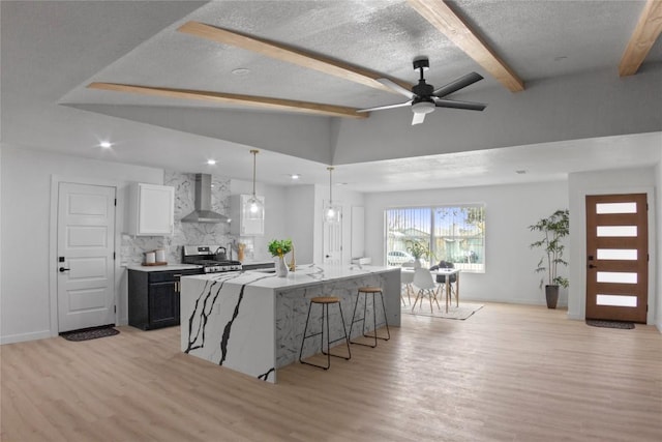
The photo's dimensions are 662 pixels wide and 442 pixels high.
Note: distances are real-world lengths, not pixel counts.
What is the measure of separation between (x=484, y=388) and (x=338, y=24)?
3300mm

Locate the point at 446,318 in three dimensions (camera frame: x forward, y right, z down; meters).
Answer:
(6.84, 1.94, 1.63)

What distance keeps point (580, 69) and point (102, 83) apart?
4383 mm

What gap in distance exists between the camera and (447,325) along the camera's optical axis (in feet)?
20.7

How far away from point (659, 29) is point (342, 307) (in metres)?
4.13

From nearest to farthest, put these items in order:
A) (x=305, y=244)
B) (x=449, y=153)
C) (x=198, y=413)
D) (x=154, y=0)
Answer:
(x=154, y=0), (x=198, y=413), (x=449, y=153), (x=305, y=244)

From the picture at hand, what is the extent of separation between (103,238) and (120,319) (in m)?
1.26

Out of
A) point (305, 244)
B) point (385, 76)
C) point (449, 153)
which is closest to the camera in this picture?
point (385, 76)

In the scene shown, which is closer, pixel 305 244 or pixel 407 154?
pixel 407 154

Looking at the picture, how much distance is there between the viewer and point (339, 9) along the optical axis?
8.61 ft

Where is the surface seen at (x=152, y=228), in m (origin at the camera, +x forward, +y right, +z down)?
(6.27, -2.75, 0.11)

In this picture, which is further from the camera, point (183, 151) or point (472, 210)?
point (472, 210)

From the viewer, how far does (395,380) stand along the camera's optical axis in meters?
3.91

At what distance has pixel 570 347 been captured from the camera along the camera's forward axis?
5.06 m

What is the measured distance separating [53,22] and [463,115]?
160 inches

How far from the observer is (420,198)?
31.7 ft

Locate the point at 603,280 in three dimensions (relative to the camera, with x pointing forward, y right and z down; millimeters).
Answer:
(6781, 4544, 983)

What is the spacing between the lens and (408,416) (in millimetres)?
3117

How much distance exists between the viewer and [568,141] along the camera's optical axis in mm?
4316

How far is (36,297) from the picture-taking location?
542 centimetres

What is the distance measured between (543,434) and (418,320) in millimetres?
3860

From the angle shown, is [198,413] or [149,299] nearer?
[198,413]

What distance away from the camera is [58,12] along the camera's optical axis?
2051 mm
